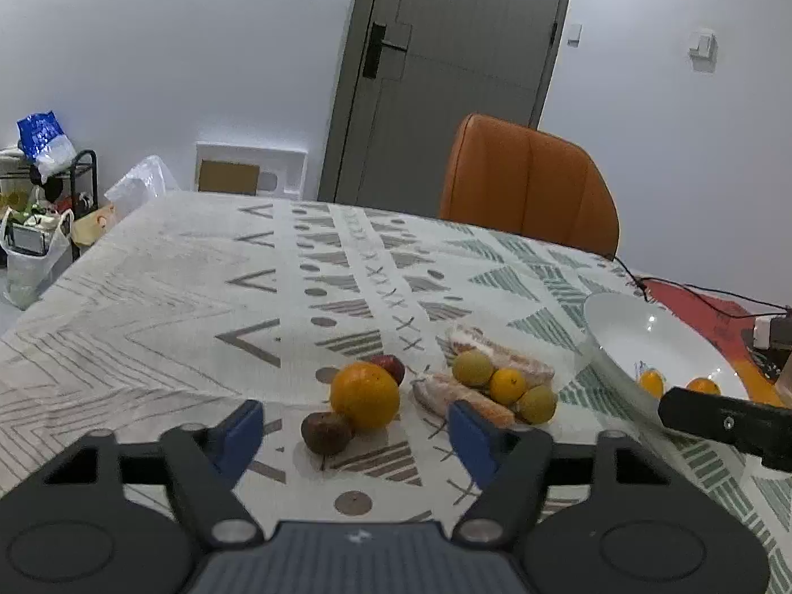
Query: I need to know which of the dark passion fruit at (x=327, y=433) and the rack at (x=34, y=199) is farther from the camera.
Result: the rack
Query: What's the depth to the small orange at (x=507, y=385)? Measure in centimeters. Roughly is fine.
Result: about 27 cm
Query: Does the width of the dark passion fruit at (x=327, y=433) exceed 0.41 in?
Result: yes
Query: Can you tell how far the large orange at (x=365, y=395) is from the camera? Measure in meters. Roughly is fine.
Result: about 0.22 m
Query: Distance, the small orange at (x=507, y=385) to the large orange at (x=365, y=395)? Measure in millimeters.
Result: about 106 mm
